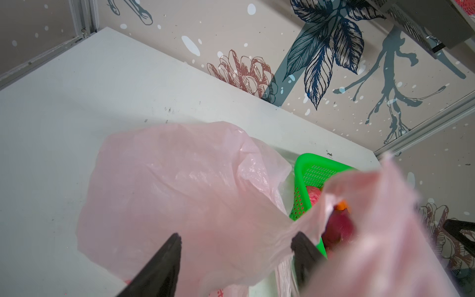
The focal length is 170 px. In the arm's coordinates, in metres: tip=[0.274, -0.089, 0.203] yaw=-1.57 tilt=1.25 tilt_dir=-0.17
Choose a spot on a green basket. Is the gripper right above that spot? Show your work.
Green basket: pixel (314, 169)
Spot straight below the gripper: (173, 279)
Offset right in the image ≈ 0.252 m
Offset up in the image ≈ 0.191 m
Image right, in the arm's axes = (cos(yaw), sin(yaw)) = (cos(-1.57), sin(-1.57)) = (0.001, -1.000)
Image up, in the arm's axes = (-sin(yaw), cos(yaw)) = (1.000, 0.001)
Move = offset right × image right + offset up × image up = 0.252 × (0.001, -1.000) + 0.191 × (1.000, 0.001) = (0.191, -0.252) m
Goal = tip + move = (0.274, -0.089) + (0.191, -0.252) = (0.465, -0.341) m
Distance to move = √(0.191² + (-0.252)²) = 0.316 m
Lined up (within 0.02 m)? 0.316 ≥ 0.02, so no
